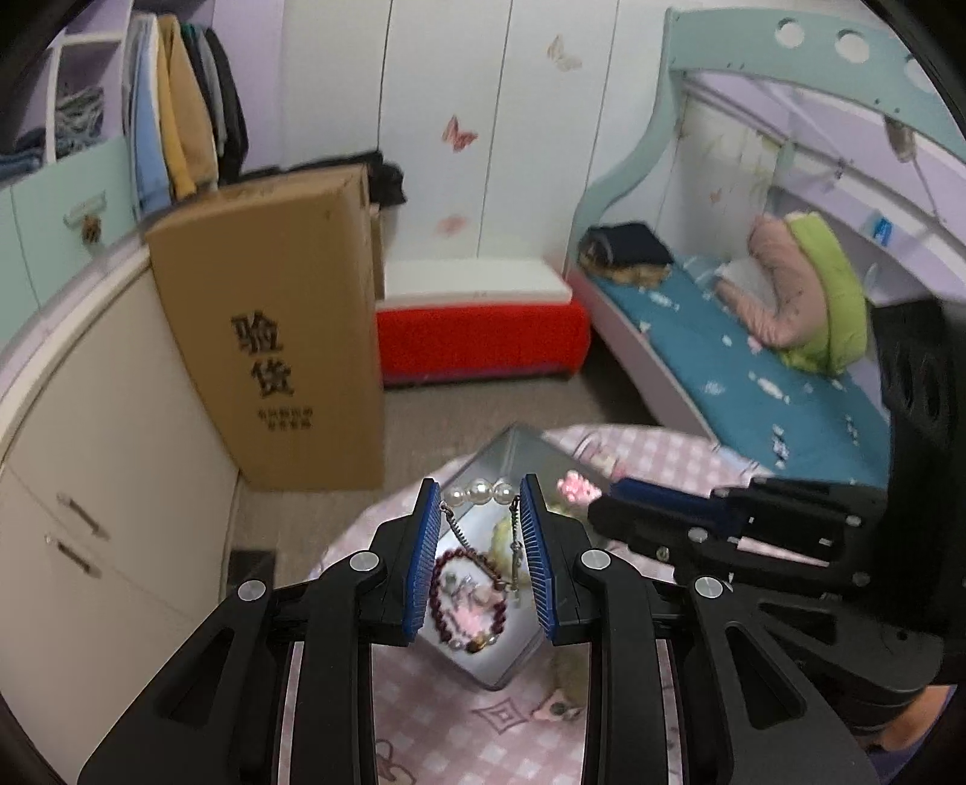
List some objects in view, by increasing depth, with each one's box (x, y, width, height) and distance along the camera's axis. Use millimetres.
1. clear plastic tray: [419, 424, 190, 266]; 250 mm
2. large cardboard box: [147, 167, 236, 323]; 606 mm
3. folded dark clothing: [240, 150, 167, 58]; 931 mm
4. folded dark clothing: [578, 222, 95, 46]; 1225 mm

